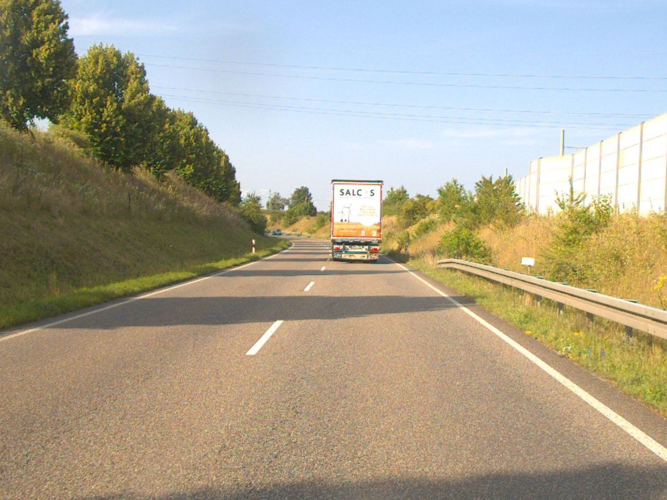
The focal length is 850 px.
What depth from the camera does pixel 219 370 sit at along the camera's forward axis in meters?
9.45

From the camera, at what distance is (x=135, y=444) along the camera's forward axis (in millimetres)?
6121

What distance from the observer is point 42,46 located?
1500 inches

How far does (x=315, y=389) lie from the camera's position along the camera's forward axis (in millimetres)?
8332

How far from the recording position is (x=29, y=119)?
128 ft

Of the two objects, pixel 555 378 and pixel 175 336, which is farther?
pixel 175 336

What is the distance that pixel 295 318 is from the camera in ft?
49.2

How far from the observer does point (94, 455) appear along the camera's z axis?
19.2 feet

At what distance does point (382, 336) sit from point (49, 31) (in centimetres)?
3060

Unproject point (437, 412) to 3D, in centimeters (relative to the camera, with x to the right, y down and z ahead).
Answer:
(90, 134, 730)

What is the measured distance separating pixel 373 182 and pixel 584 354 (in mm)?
31880

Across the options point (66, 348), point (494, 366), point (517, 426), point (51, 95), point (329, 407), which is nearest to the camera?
point (517, 426)

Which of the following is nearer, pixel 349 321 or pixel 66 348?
pixel 66 348

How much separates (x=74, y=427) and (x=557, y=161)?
6372 cm

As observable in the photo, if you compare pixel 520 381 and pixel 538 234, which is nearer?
pixel 520 381

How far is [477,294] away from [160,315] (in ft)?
25.8

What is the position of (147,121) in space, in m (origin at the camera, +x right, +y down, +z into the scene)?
(-11.78, -7.81, 54.57)

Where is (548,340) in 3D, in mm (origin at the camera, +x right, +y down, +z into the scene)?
(3110, 1249, 12132)

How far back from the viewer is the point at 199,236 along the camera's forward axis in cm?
5315

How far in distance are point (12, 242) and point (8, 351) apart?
1389cm

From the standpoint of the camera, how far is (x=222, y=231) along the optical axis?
6926cm

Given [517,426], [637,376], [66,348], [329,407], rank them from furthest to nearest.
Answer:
[66,348], [637,376], [329,407], [517,426]

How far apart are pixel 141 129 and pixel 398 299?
38.0 meters
